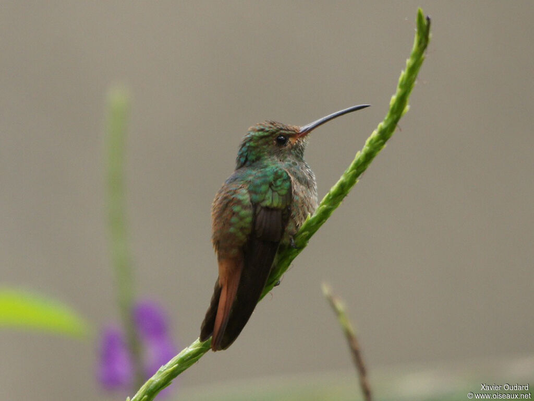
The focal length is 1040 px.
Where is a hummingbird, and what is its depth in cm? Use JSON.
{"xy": [257, 220], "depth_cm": 25.7}
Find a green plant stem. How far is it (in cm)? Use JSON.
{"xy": [119, 220], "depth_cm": 33.6}
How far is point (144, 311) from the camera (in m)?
0.396
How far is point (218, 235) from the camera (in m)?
0.264
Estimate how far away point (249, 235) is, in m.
0.258
